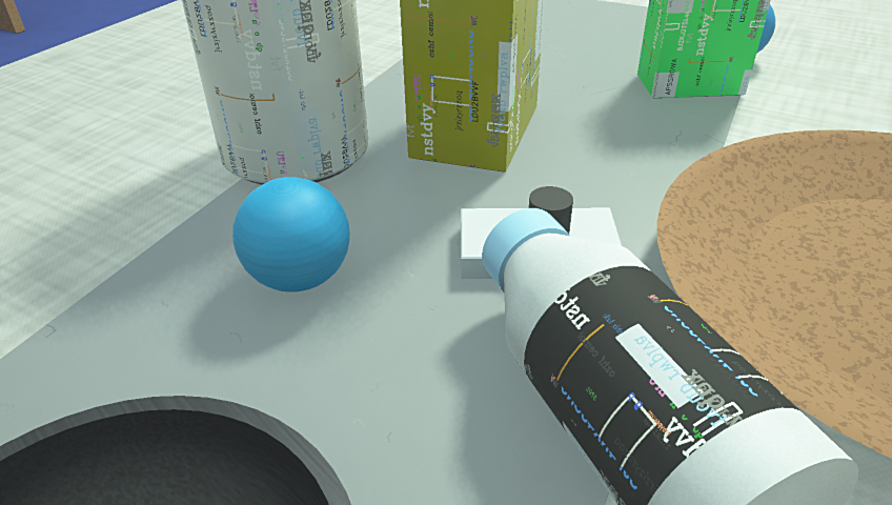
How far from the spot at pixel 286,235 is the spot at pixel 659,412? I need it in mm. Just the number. 137
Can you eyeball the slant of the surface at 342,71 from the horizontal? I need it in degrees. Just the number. 90
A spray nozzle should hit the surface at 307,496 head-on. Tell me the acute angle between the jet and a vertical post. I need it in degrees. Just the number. 75
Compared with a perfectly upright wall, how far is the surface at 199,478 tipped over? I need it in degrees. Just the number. 36
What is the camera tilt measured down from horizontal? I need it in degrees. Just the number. 38
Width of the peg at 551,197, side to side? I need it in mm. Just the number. 17
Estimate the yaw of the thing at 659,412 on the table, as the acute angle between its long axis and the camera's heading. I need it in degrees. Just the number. 23
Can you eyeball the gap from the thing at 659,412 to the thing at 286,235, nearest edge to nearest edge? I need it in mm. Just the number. 51
